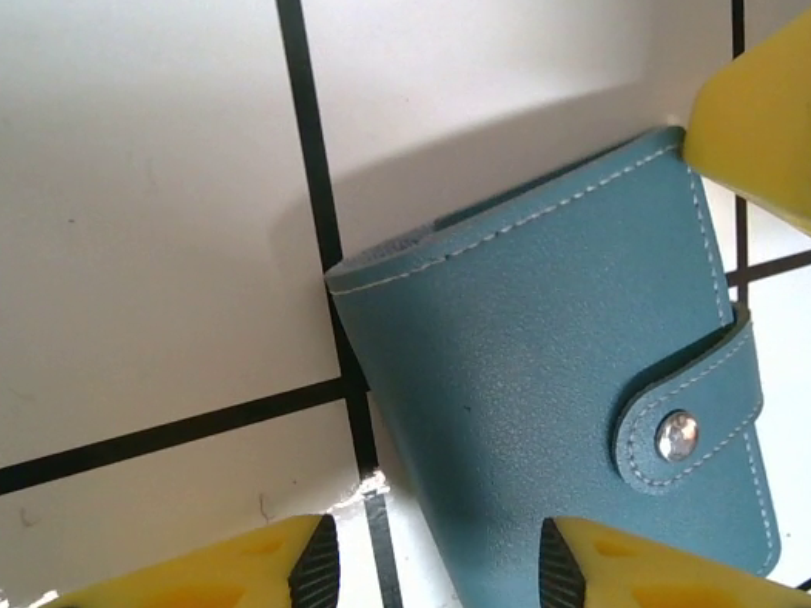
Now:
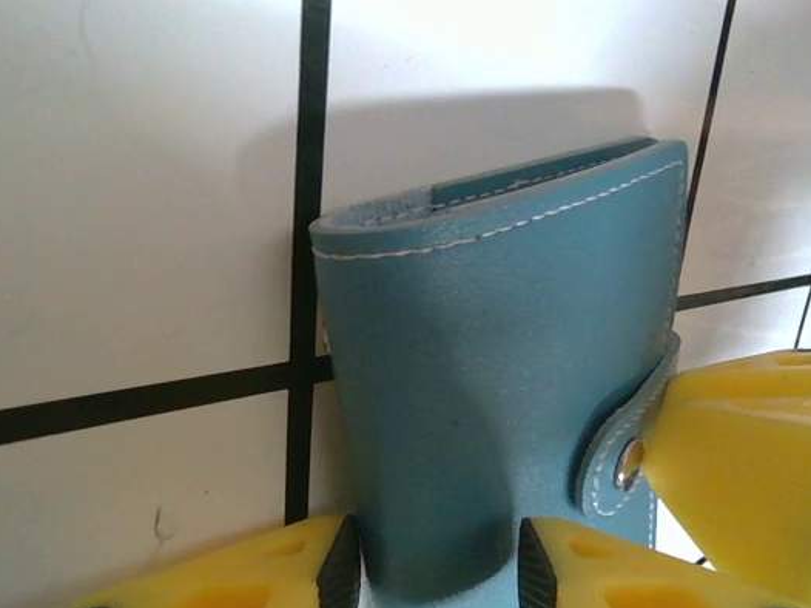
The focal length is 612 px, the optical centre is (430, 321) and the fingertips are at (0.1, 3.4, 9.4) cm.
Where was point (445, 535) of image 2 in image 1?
[484, 503]
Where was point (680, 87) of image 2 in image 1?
[693, 71]
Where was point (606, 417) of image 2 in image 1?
[636, 391]
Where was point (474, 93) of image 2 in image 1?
[463, 132]
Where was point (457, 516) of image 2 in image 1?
[490, 487]
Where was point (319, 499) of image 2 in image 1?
[390, 481]
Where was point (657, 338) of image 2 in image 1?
[705, 312]
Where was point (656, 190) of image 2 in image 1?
[655, 175]
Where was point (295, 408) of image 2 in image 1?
[354, 412]
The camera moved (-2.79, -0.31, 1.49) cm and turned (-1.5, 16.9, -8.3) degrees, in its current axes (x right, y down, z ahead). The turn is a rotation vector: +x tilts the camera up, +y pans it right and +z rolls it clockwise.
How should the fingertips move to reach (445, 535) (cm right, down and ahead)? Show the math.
Match in image 1: (484, 503)
Lens distortion: small
Corrected for the turn = (484, 503) rotated by (1.5, -16.9, 8.3) degrees = (276, 482)
Shift in x = 276 - 445 = -169 px
Pixels from centre = 276 - 430 = -154 px
Depth = (focal length × move right - pixels from centre × move ahead) / shift = (612 × (-2.79) - (-154) × 1.49) / (-169) = (-1707.48 - (-229.46)) / (-169) = -1478.02 / (-169) = 8.7 cm
Right of the camera = (x - centre x) × depth / focal length = (445 - 430) × 8.7 / 612 = 0.2 cm
Down from the camera = (y - centre y) × depth / focal length = (535 - 321) × 8.7 / 612 = 3.0 cm
Offset = (right, down, depth) - fingertips = (0.2, 3.0, 8.7) - (0.1, 3.4, 9.4) = (0.1, -0.4, -0.7) cm
If I closed now, would that point be between the fingertips? yes
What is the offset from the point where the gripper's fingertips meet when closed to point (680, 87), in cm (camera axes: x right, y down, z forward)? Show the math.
Match in image 1: (693, 71)
Lens distortion: small
Corrected for the turn = (693, 71) rotated by (1.5, -16.9, 8.3) degrees = (531, 99)
Shift in x = 531 - 680 = -149 px
Pixels from centre = 531 - 430 = 101 px
Depth = (focal length × move right - pixels from centre × move ahead) / shift = (612 × (-2.79) - 101 × 1.49) / (-149) = (-1707.48 - 150.49) / (-149) = -1857.97 / (-149) = 12.5 cm
Right of the camera = (x - centre x) × depth / focal length = (680 - 430) × 12.5 / 612 = 5.1 cm
Down from the camera = (y - centre y) × depth / focal length = (87 - 321) × 12.5 / 612 = -4.8 cm
Offset = (right, down, depth) - fingertips = (5.1, -4.8, 12.5) - (0.1, 3.4, 9.4) = (5.0, -8.2, 3.1) cm
If I closed now, would that point be between the fingertips? no
